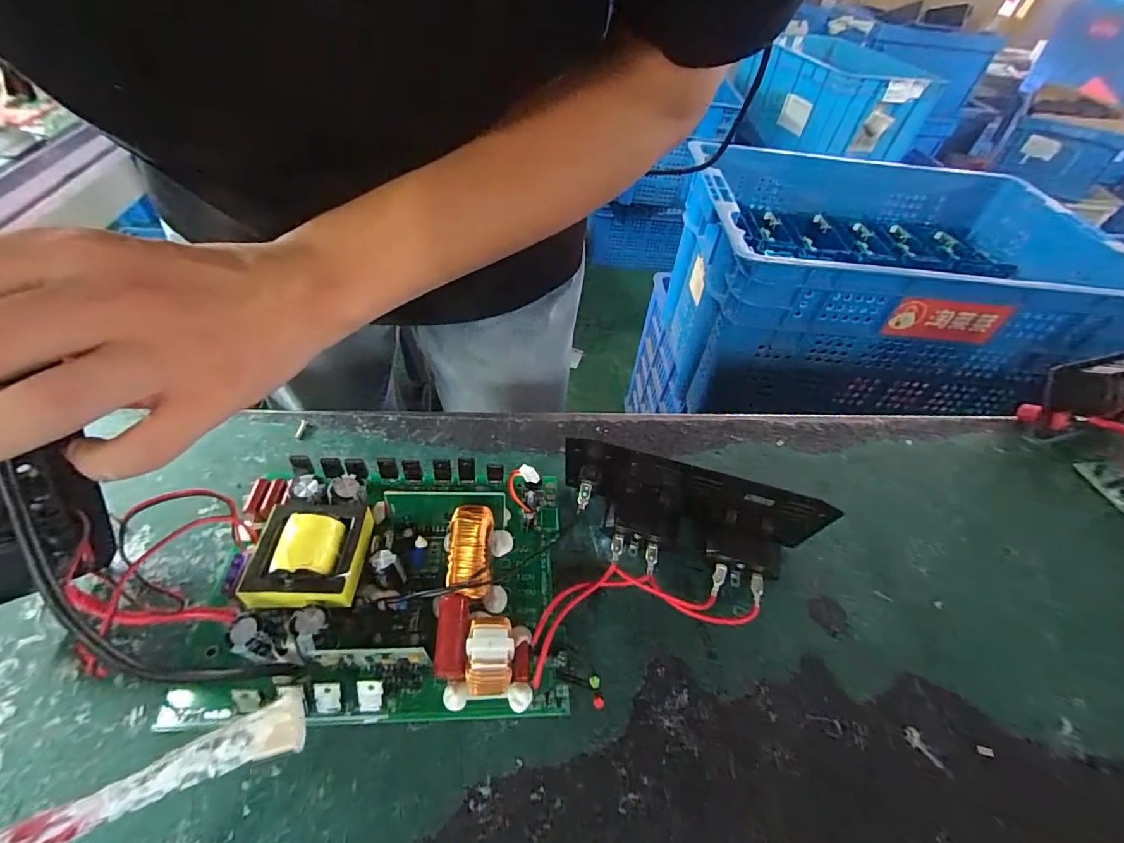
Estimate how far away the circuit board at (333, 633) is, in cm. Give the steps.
Edge pixels: (164, 699), (588, 682)
Physical span ≈ 21.2 cm
Span in pixels = √((588 - 164)² + (699 - 682)²) = 424 px
Focal length ≈ 480 px
Distance = focal length · physical span / span in pixels = 480 · 21.2 / 424 = 24.0 cm
